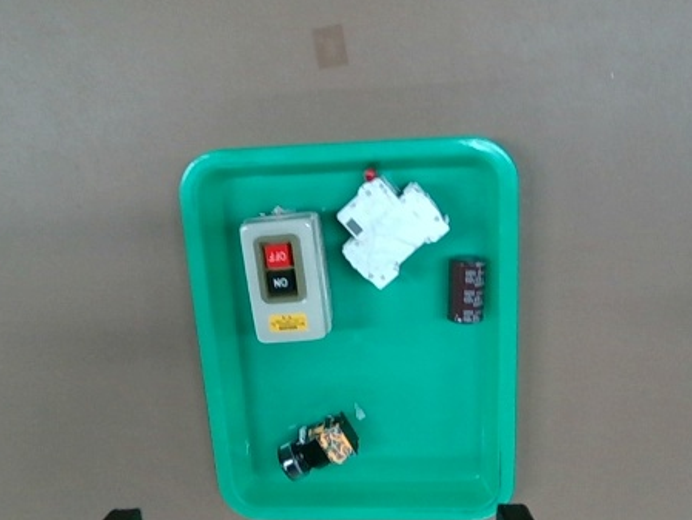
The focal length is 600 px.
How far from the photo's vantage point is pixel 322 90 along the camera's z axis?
1.553ft

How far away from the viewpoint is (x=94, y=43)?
485 millimetres

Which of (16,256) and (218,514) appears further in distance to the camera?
(218,514)

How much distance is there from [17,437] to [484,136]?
1.693 ft

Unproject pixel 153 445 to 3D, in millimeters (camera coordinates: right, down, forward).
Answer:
(-183, 176, 562)

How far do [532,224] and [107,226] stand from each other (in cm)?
35.7

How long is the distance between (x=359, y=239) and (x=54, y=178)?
10.54 inches

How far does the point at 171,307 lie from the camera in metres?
0.528

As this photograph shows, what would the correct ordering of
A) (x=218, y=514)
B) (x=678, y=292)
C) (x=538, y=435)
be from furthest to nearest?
(x=218, y=514) → (x=538, y=435) → (x=678, y=292)

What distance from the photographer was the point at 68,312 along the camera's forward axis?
1.771 feet

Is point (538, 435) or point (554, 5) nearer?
point (554, 5)

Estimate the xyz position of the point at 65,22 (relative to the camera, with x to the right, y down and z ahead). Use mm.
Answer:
(-221, -186, 483)

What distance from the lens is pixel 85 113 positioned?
19.59 inches

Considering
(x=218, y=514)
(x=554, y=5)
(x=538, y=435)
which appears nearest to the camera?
(x=554, y=5)

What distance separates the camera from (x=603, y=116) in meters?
0.455

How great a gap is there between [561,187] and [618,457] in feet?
0.814

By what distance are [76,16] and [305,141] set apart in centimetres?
20.4

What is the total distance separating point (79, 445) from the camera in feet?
1.872

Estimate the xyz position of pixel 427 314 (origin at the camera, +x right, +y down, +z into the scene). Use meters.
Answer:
(0.069, 0.046, 0.504)

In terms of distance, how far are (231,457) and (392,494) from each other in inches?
5.84

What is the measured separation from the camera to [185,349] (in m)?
0.536

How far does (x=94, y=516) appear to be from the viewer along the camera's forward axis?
0.588 metres
